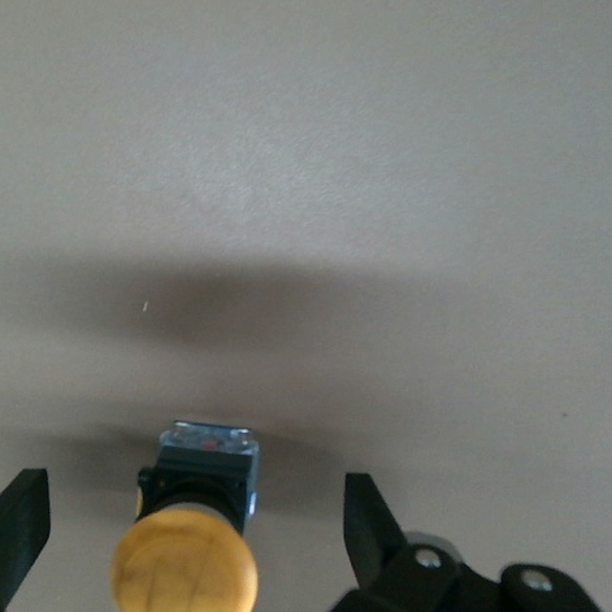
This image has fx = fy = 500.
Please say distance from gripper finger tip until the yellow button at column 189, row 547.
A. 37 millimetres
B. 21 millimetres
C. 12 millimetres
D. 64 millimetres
A.
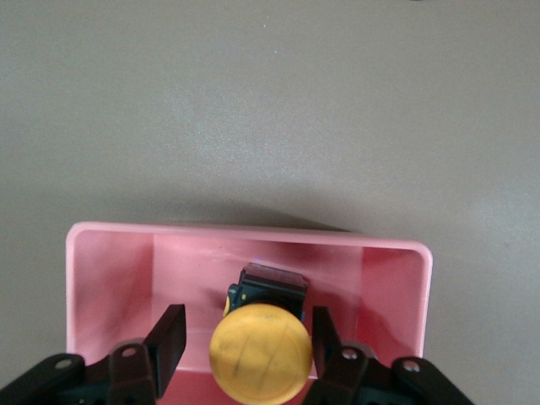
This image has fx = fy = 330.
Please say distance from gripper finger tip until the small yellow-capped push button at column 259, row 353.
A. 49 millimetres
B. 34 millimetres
A.
